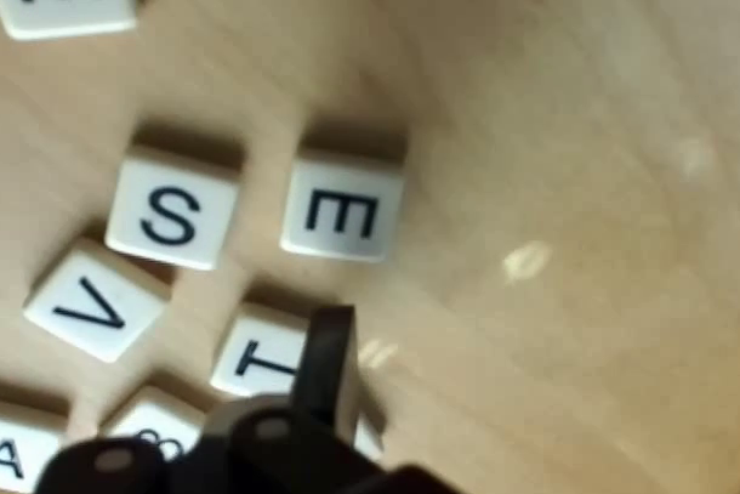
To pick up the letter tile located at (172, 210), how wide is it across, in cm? 1.9 centimetres.
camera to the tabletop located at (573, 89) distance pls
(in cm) 14.5 centimetres.
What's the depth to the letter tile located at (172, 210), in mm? 145 millimetres.
